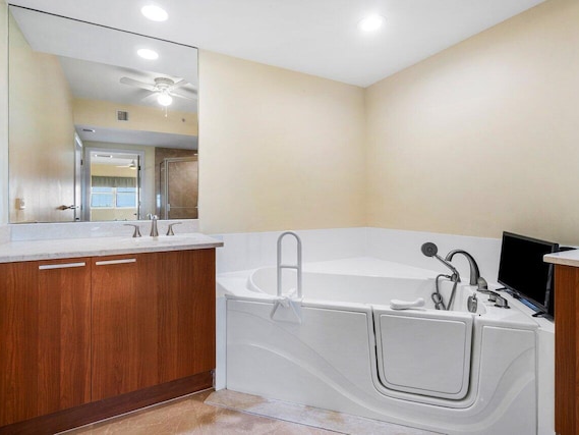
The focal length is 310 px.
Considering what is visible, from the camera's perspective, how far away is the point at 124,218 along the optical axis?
227 centimetres

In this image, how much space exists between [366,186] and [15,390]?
119 inches

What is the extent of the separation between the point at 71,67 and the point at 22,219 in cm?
109

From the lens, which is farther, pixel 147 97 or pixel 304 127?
pixel 304 127

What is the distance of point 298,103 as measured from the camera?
2945 millimetres

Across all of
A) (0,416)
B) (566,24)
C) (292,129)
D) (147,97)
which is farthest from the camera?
(292,129)

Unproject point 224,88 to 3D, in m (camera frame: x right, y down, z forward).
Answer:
(-0.54, -1.08, 2.59)

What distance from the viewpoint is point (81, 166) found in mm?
2151

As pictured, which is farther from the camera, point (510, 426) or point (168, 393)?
point (168, 393)

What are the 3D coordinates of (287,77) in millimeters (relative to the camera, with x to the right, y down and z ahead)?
(-20, -1289, 2883)

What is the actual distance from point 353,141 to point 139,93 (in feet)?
6.63

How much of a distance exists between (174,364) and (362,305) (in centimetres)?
118

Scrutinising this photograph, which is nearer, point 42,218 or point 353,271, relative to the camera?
point 42,218

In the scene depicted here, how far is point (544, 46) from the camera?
6.38 feet

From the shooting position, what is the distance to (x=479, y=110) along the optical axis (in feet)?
7.59

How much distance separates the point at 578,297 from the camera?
127 centimetres

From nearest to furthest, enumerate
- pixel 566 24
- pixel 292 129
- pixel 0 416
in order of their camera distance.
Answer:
pixel 0 416 < pixel 566 24 < pixel 292 129

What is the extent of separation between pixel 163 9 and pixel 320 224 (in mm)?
2089

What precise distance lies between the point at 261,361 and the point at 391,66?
266 cm

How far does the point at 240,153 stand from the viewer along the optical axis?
2.66 m

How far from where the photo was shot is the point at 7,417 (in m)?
1.44

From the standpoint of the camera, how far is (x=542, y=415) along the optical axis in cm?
141

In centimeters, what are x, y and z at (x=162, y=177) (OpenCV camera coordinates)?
(-99, -31, 240)
